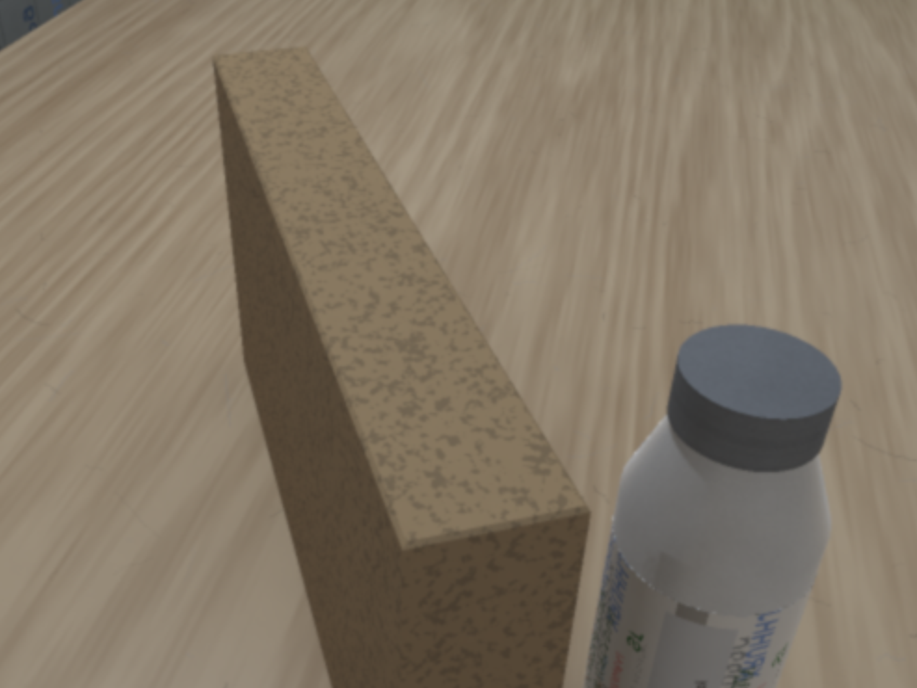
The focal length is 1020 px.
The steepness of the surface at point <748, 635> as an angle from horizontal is 90 degrees.
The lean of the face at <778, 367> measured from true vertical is 90 degrees.
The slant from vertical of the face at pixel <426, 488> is 90 degrees.
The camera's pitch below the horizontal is 35 degrees.
